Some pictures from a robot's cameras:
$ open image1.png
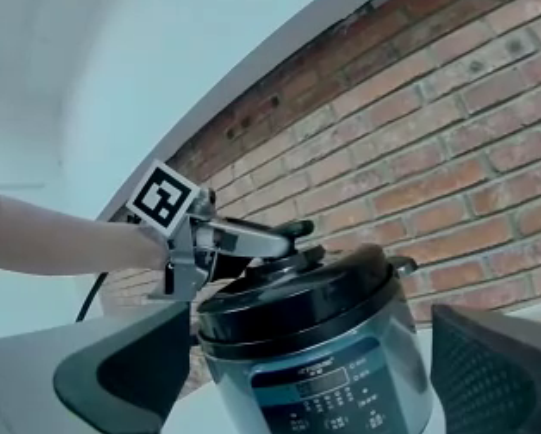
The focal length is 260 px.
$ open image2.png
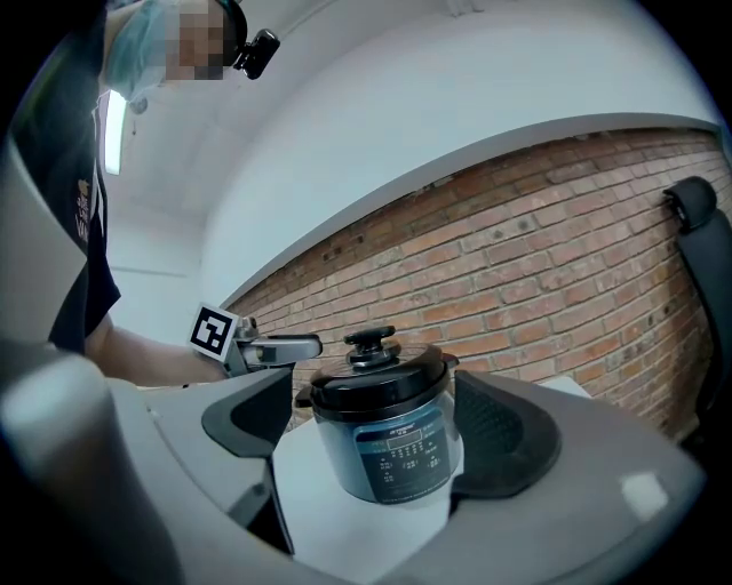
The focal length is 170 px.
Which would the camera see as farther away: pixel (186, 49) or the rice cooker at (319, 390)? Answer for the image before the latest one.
pixel (186, 49)

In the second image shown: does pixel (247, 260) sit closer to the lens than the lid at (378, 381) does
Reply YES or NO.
NO

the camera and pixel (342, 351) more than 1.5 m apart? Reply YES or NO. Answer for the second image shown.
NO

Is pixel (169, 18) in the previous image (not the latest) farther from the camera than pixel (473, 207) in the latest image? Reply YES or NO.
YES

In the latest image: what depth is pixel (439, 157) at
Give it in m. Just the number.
0.380

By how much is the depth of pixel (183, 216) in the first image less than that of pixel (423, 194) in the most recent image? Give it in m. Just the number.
0.263

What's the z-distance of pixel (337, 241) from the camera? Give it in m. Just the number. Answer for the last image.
0.728

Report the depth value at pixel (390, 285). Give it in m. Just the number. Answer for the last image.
0.590

